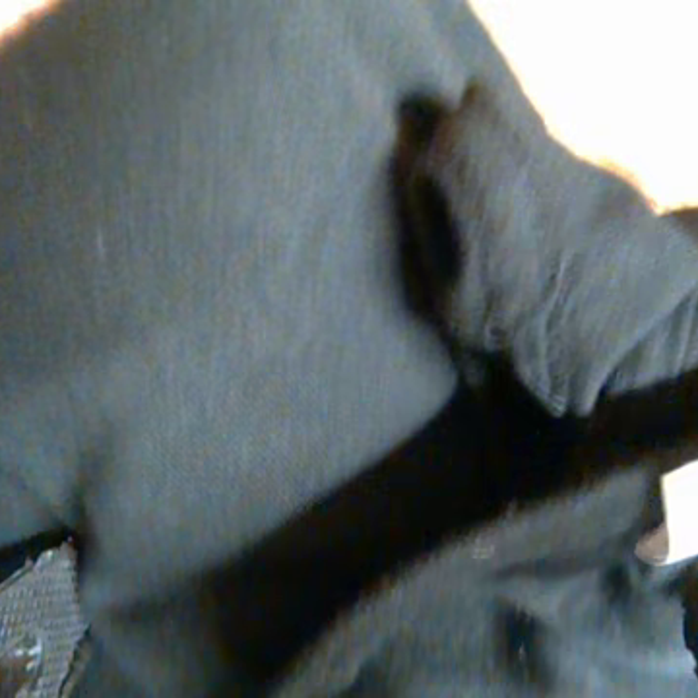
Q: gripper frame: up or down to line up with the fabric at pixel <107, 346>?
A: up
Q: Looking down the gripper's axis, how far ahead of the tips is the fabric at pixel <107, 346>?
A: 2.4cm
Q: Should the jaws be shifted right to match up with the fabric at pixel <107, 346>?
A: no
